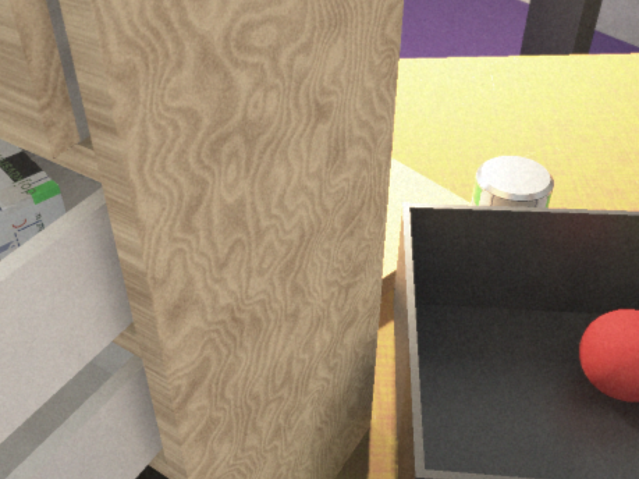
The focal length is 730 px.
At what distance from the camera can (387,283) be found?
27.88 inches

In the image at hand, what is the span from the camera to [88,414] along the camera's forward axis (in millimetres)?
298

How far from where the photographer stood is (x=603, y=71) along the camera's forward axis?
41.38 inches

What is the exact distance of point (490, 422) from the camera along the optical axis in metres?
0.605

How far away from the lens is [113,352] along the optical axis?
372mm

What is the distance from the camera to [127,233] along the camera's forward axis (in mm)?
249

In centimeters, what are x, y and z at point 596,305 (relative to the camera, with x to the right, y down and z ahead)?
(25.0, 6.0, 69.1)

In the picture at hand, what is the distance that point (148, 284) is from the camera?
0.858ft

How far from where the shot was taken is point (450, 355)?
65.7 centimetres

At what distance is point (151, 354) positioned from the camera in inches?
11.50
